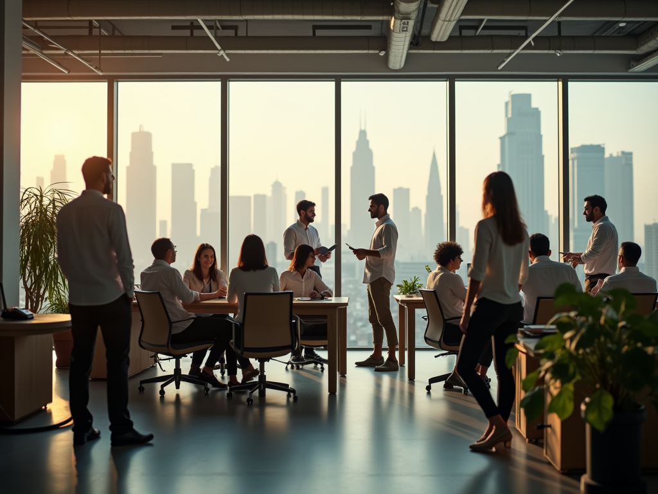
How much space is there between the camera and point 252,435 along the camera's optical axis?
421 cm

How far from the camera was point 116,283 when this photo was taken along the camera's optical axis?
12.7ft

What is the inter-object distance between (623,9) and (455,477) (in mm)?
5433

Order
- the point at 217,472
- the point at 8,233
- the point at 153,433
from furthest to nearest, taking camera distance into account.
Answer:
the point at 8,233 > the point at 153,433 > the point at 217,472

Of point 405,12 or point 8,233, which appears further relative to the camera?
point 405,12

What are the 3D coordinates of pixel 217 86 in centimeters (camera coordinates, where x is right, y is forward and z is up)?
(-155, 838, 223)

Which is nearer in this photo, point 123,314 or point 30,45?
point 123,314

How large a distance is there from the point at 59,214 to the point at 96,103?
16.7 feet

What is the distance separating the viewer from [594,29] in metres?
7.87

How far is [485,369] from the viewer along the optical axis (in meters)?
5.68

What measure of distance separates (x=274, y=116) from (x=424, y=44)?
2220 millimetres

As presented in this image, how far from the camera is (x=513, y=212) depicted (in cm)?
373

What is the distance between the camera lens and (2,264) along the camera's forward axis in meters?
5.07

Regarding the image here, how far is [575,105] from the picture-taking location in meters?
8.34

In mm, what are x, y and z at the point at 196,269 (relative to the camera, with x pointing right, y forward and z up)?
(-1389, 6312, -232)

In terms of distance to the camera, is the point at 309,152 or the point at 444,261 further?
the point at 309,152

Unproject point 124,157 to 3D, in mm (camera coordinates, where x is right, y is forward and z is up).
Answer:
(-2871, 8461, 1258)

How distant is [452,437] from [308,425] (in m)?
1.06

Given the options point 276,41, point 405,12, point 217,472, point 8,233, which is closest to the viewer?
point 217,472

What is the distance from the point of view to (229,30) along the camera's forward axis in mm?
7816

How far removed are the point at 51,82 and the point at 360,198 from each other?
461 centimetres

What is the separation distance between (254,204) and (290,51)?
2130 millimetres

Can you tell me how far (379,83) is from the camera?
8289 millimetres
